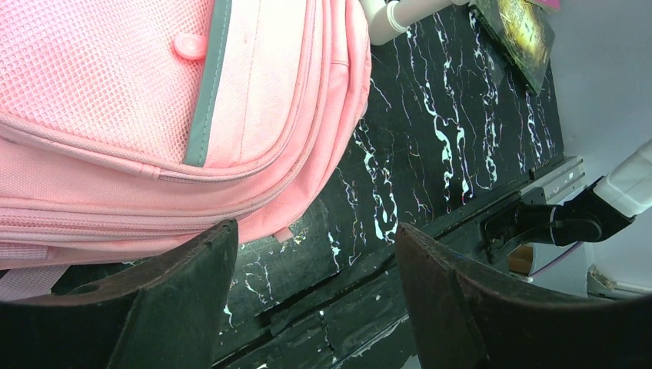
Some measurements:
Q: Is the target, the pink strap at pixel column 28, row 282, left or right of where the fingers are? Answer in a sentence.
A: In this image, the pink strap at pixel column 28, row 282 sits on the gripper's left.
Q: In order to align with the bag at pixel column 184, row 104, should the arm translate left or right? Answer in a sentence.
A: Relative to my fingers, the bag is on my left.
Q: How much farther forward along the gripper's pointing direction is the bag than the fingertips? Answer in a sentence.
A: Moving straight along its axis, the tool tip reaches the level of the bag after 0.052m.
